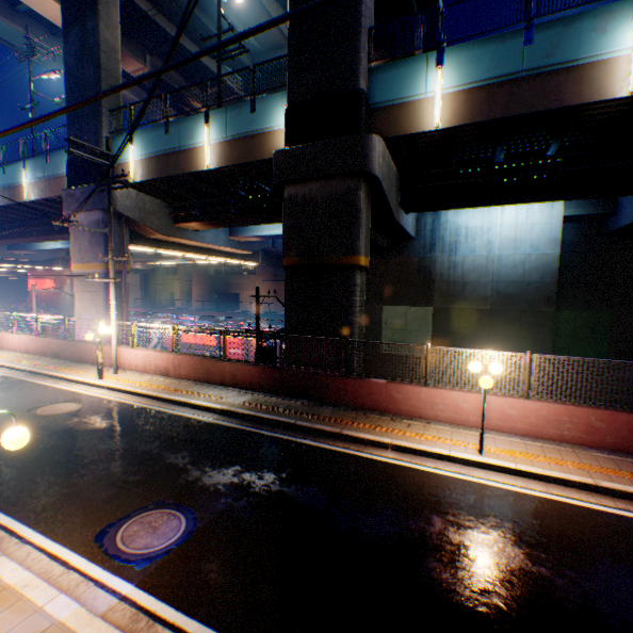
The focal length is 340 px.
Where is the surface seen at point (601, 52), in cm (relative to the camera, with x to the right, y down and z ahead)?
(801, -742, 997)

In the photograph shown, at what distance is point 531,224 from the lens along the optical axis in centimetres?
1839

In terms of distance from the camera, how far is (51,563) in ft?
15.6

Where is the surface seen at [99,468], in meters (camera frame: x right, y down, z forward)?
(-4.82, 3.37, 7.38)

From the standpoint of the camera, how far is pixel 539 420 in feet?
29.7

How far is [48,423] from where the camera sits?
972 cm

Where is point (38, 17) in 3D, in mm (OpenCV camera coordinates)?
(-21511, -23106, 26124)

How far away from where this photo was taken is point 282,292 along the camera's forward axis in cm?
6183

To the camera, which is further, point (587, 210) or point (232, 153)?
point (587, 210)

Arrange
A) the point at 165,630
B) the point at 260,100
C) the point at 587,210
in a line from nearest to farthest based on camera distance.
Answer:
the point at 165,630 < the point at 260,100 < the point at 587,210

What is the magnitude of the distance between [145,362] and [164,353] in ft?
3.94

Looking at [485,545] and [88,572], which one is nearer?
[88,572]

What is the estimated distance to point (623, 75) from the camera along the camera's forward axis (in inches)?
387

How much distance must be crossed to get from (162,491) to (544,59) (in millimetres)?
15348

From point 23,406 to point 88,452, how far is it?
5.19 m

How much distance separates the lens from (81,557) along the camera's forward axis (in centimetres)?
489

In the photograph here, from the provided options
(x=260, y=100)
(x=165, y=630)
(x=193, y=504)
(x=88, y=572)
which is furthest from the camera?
(x=260, y=100)

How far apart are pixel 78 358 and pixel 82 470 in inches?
469

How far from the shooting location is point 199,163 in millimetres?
15961

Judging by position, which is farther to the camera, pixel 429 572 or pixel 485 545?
pixel 485 545

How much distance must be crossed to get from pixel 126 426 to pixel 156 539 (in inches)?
207

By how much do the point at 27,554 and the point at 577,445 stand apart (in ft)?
37.7

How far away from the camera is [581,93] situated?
10229 millimetres
